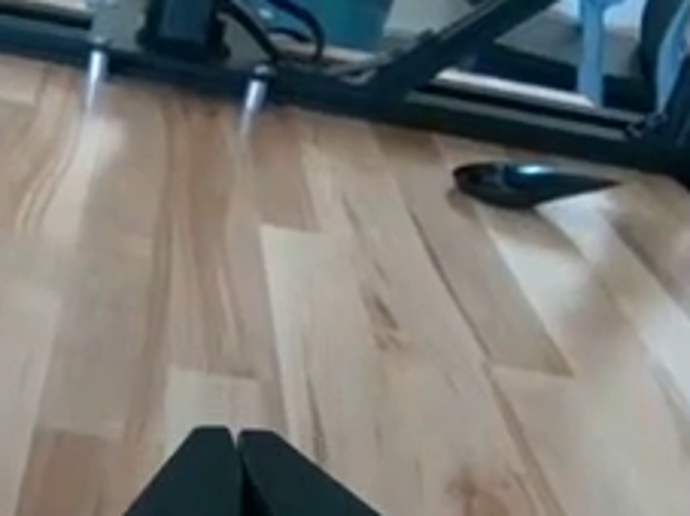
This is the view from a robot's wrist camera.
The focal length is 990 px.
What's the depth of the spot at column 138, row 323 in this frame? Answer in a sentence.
The distance from the camera to the spot at column 138, row 323 is 15.8 inches.
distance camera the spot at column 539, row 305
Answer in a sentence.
The picture puts the spot at column 539, row 305 at a depth of 20.5 inches.
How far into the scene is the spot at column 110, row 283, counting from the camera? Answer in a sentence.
Along the camera's viewing axis, the spot at column 110, row 283 is 16.7 inches out.
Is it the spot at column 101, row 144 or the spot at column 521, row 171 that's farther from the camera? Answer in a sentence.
When the spot at column 101, row 144 and the spot at column 521, row 171 are compared by camera distance, the farther is the spot at column 521, row 171.
